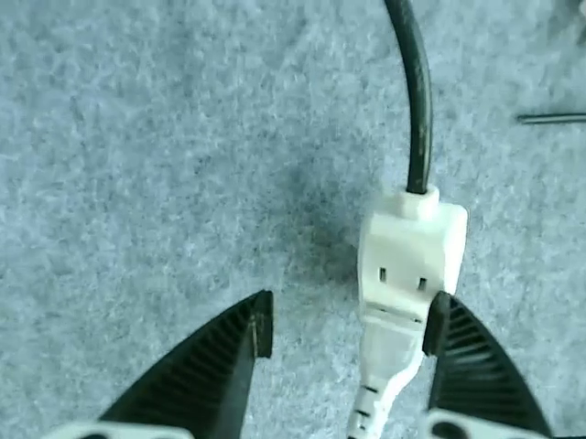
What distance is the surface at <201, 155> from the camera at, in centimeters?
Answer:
Along the camera's viewing axis, the surface at <201, 155> is 13.6 cm out.
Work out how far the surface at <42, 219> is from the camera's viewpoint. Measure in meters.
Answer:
From the lens, the surface at <42, 219> is about 0.133 m away.
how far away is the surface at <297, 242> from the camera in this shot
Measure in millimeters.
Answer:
The surface at <297, 242> is at a depth of 148 mm.
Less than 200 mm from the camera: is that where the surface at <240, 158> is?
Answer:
Yes
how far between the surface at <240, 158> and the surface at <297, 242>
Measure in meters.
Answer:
The actual distance between the surface at <240, 158> and the surface at <297, 242> is close to 0.036 m.
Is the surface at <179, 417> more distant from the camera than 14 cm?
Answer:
No
